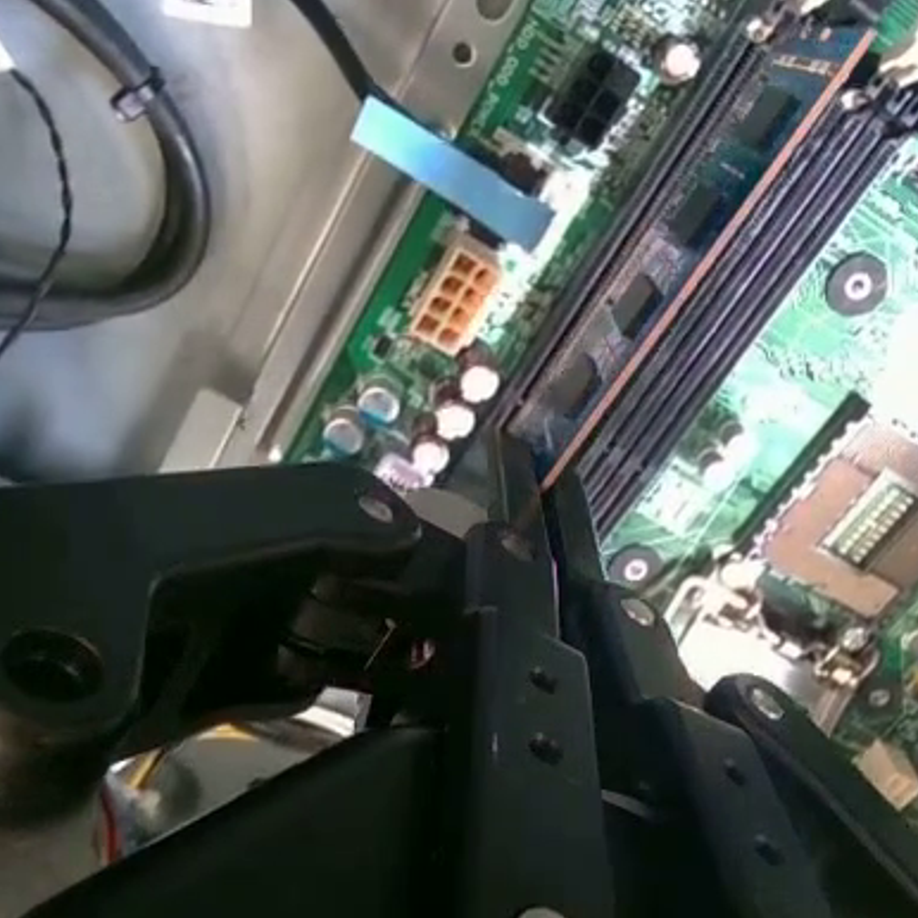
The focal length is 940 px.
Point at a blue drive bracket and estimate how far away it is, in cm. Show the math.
Location: (405, 143)
Edge pixels: (359, 114), (542, 233)
Span in pixels = √((542 − 359)² + (233 − 114)²) = 218 px
Physical span ≈ 3.6 cm
Distance from the camera = focal length × physical span ÷ span in pixels = 940 × 3.6 ÷ 218 = 15.5 cm
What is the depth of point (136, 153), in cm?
18.0
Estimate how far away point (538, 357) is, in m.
0.179
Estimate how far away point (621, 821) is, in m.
0.088
